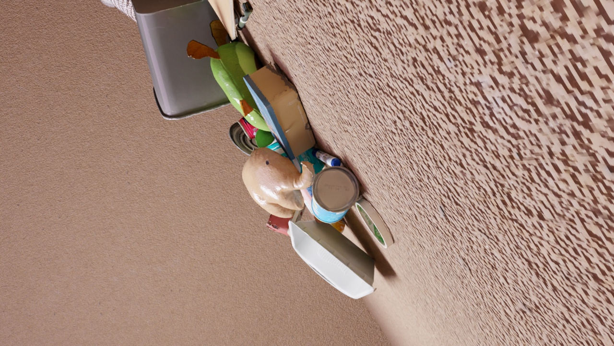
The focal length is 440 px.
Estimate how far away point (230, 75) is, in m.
0.793
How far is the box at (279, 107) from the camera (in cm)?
74.3
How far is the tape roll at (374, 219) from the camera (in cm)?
69.1
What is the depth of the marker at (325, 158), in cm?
74.3
